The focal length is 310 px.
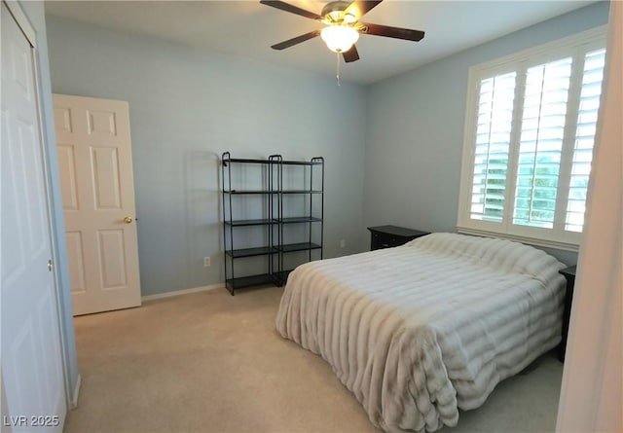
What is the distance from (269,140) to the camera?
3.84m

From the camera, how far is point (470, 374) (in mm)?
1671

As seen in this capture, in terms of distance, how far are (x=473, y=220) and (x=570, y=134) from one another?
1.11 meters

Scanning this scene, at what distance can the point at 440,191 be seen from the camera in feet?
11.8

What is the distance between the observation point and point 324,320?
7.13 feet

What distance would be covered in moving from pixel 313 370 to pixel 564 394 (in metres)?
1.95

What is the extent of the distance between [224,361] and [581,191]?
3114mm

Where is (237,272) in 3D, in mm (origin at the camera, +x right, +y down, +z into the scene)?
(-935, 709, 3850)

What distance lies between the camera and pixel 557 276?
2355 millimetres

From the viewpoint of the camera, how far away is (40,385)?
4.30 feet

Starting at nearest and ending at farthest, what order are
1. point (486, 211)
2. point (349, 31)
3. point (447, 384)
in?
1. point (447, 384)
2. point (349, 31)
3. point (486, 211)

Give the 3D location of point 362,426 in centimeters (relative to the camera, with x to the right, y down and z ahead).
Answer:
(28, 117, 170)

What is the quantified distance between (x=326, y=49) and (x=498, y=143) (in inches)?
78.9

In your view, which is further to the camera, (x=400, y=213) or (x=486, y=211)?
(x=400, y=213)

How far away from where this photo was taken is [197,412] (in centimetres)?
179

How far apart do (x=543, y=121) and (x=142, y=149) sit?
3793 millimetres

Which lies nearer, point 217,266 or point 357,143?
point 217,266

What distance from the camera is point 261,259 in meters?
4.00

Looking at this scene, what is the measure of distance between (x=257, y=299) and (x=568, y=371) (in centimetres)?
322

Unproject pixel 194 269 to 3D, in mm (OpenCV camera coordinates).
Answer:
(-1367, 613, 3572)

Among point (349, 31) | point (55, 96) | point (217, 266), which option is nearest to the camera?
point (349, 31)

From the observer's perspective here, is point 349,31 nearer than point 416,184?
Yes

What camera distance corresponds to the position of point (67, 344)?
1.80 m
